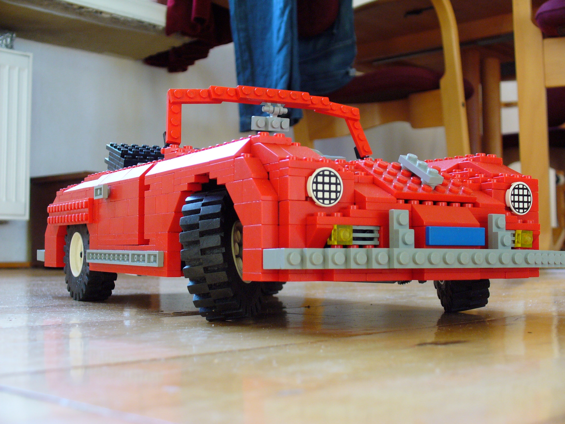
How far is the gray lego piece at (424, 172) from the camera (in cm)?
35.3
